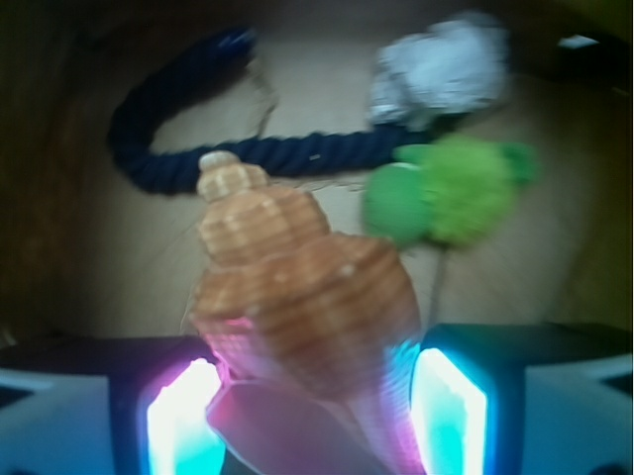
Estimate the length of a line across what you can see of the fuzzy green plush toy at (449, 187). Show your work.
True span ≈ 4.3 cm
Opposite edges: (447, 136), (452, 243)
Span in pixels = √((452 − 447)² + (243 − 136)²) = 107 px
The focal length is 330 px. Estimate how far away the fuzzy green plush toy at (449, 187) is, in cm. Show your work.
Depth = focal length × true span / span in pixels = 330 × 4.3 / 107 = 13.3 cm
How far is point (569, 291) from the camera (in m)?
0.143
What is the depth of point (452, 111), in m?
0.121
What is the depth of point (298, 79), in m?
0.161
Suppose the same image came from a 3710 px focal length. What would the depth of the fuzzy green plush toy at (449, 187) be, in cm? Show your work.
Depth = focal length × true span / span in pixels = 3710 × 4.3 / 107 = 149.1 cm
